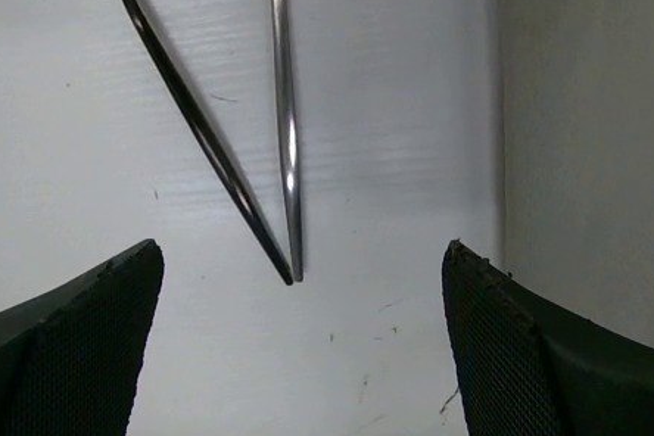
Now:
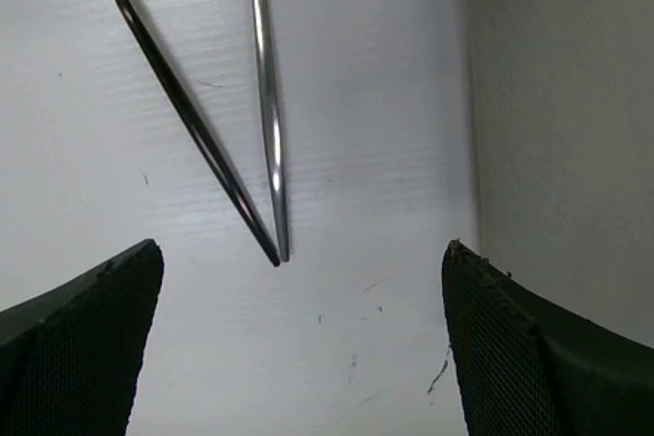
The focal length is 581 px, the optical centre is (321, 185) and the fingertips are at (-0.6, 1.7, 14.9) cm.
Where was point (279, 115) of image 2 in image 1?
[296, 133]
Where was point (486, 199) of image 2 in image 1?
[511, 206]
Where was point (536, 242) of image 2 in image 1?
[562, 256]
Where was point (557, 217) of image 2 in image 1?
[585, 228]
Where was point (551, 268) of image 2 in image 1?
[575, 284]
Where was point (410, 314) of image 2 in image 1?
[425, 335]
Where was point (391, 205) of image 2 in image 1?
[410, 215]
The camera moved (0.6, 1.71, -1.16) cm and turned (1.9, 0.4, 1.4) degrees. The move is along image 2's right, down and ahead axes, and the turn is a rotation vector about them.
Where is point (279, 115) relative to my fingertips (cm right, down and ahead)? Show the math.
In image 1: (296, 133)
Lens distortion: small
Without the rotation = (296, 133) rotated by (-1.9, -0.4, -1.4) degrees = (291, 153)
Parallax in y = 153 - 115 = 38 px
Pixels from centre = 153 - 185 = -32 px
Depth = (focal length · move down - pixels from centre · move ahead) / parallax = (581 · 1.71 - (-32) · (-1.16)) / 38 = (993.51 - 37.12) / 38 = 956.39 / 38 = 25.2 cm
Right of the camera = (x - centre x) · depth / focal length = (279 - 321) · 25.2 / 581 = -1.8 cm
Down from the camera = (y - centre y) · depth / focal length = (115 - 185) · 25.2 / 581 = -3.0 cm
From the fingertips = (right, down, depth) - fingertips = (-1.8, -3.0, 25.2) - (-0.6, 1.7, 14.9) = (-1.2, -4.7, 10.3) cm
Between the fingers? no
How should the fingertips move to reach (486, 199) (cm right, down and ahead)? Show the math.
In image 1: (511, 206)
Lens distortion: small
Without the rotation = (511, 206) rotated by (-1.9, -0.4, -1.4) degrees = (508, 221)
Parallax in x = 508 - 486 = 22 px
Pixels from centre = 508 - 321 = 187 px
Depth = (focal length · move right - pixels from centre · move ahead) / parallax = (581 · 0.6 - 187 · (-1.16)) / 22 = (348.6 - (-216.92)) / 22 = 565.52 / 22 = 25.7 cm
Right of the camera = (x - centre x) · depth / focal length = (486 - 321) · 25.7 / 581 = 7.3 cm
Down from the camera = (y - centre y) · depth / focal length = (199 - 185) · 25.7 / 581 = 0.6 cm
From the fingertips = (right, down, depth) - fingertips = (7.3, 0.6, 25.7) - (-0.6, 1.7, 14.9) = (7.9, -1.1, 10.8) cm
Between the fingers? no
